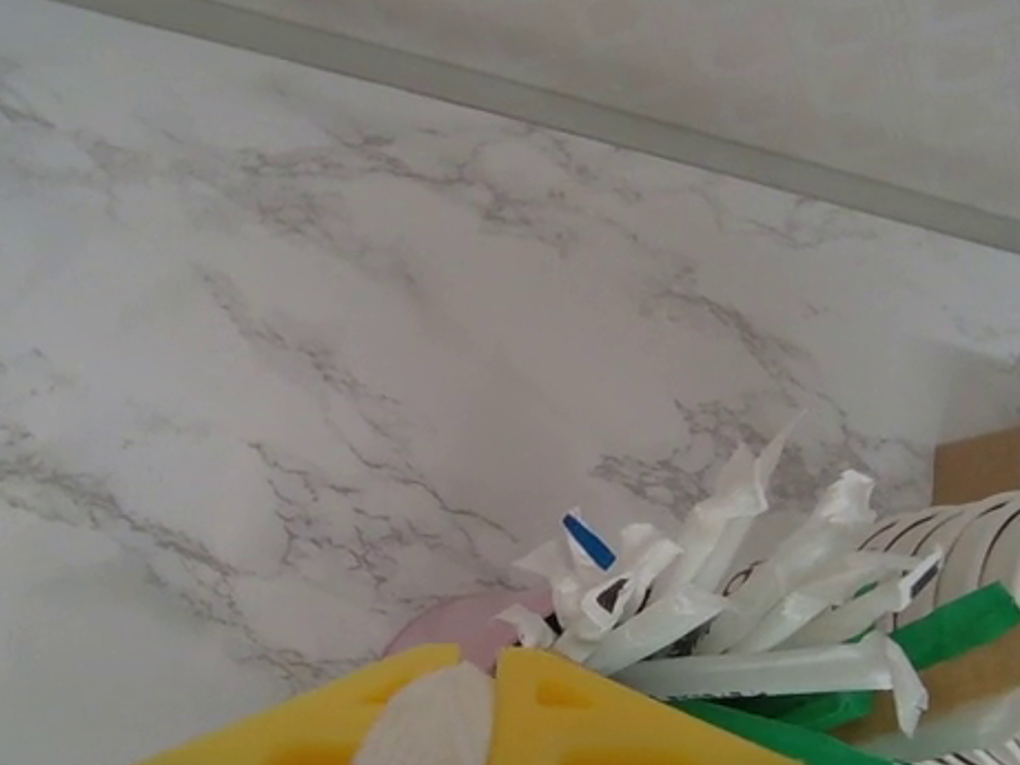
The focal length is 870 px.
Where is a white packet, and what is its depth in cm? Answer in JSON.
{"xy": [825, 535], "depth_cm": 17.0}
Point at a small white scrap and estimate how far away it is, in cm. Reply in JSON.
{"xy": [422, 757], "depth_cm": 6.8}
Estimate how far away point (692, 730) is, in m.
0.072
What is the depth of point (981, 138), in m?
0.444
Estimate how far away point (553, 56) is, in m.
0.426
